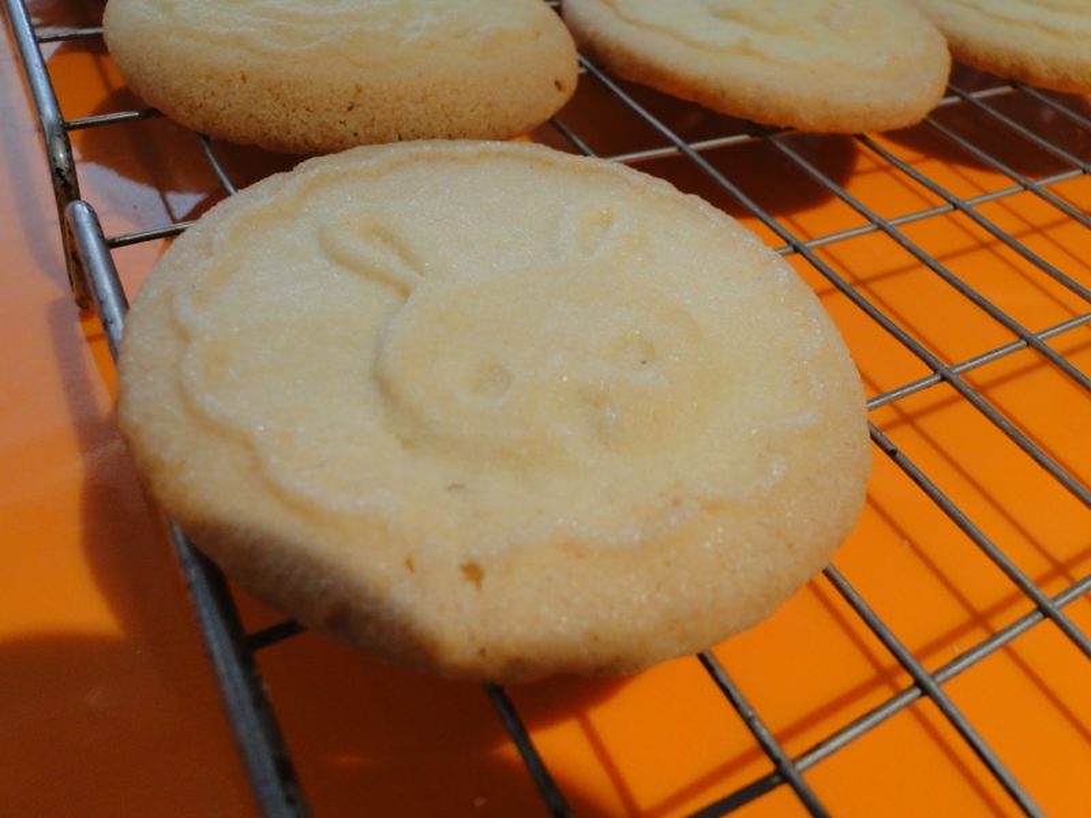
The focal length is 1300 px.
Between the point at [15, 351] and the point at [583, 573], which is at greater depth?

The point at [15, 351].

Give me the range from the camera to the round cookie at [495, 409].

Roughly 11.7 cm.

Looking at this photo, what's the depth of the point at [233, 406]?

Roughly 11.6 cm.

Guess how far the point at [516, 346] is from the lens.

Roughly 12.3 cm.

